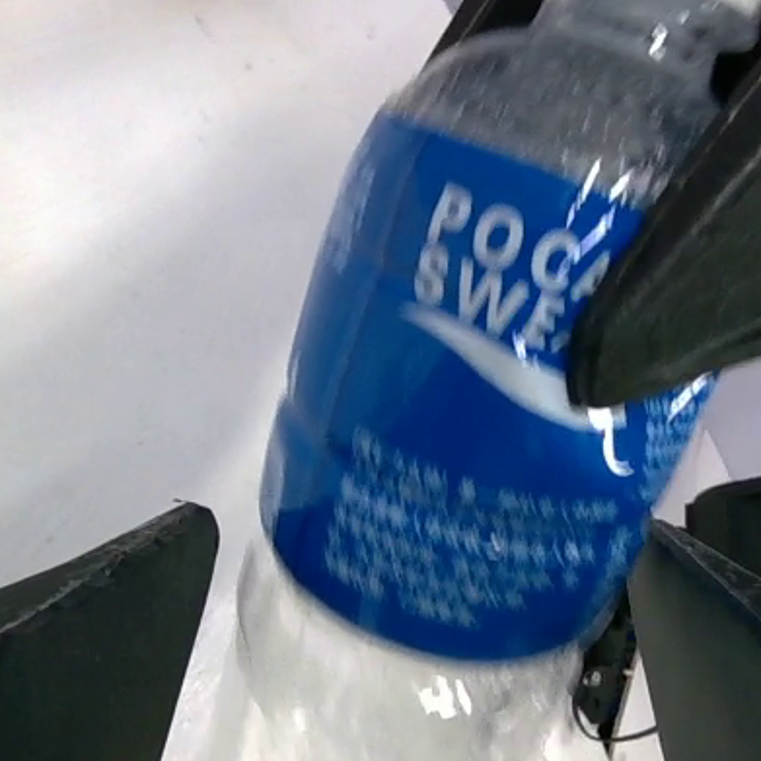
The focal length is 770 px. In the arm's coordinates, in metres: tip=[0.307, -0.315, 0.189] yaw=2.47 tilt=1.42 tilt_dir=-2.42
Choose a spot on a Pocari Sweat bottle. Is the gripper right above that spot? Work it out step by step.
Pocari Sweat bottle: pixel (468, 419)
Spot straight below the gripper: (31, 639)
Error right in the picture ≈ -0.036 m, after correcting for the viewing angle (in raw pixels, the point is right of the landing spot)
Error up in the picture ≈ -0.004 m
Picture right, in the arm's axes = (cos(yaw), sin(yaw)) = (cos(2.47), sin(2.47)) = (-0.783, 0.622)
Picture up, in the arm's axes = (-sin(yaw), cos(yaw)) = (-0.622, -0.783)
Move = error right × picture right + error up × picture up = -0.036 × (-0.783, 0.622) + (-0.004) × (-0.622, -0.783) = (0.031, -0.019) m
New position = tip + move = (0.307, -0.315) + (0.031, -0.019) = (0.338, -0.334) m
Length of the move = √(0.031² + (-0.019)²) = 0.036 m
Lined up (within 0.02 m)? 0.036 ≥ 0.02, so no
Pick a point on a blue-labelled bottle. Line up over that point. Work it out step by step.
Blue-labelled bottle: pixel (477, 458)
Spot straight below the gripper: (31, 639)
Error right in the picture ≈ -0.033 m, after correcting for the viewing angle (in raw pixels, the point is right of the landing spot)
Error up in the picture ≈ -0.008 m, after correcting for the viewing angle (in raw pixels, the point is above the landing spot)
Picture right, in the arm's axes = (cos(yaw), sin(yaw)) = (cos(2.47), sin(2.47)) = (-0.783, 0.622)
Picture up, in the arm's axes = (-sin(yaw), cos(yaw)) = (-0.622, -0.783)
Move = error right × picture right + error up × picture up = -0.033 × (-0.783, 0.622) + (-0.008) × (-0.622, -0.783) = (0.031, -0.014) m
New position = tip + move = (0.307, -0.315) + (0.031, -0.014) = (0.338, -0.329) m
Length of the move = √(0.031² + (-0.014)²) = 0.034 m
Lined up to begin with (within 0.02 m)? 0.034 ≥ 0.02, so no
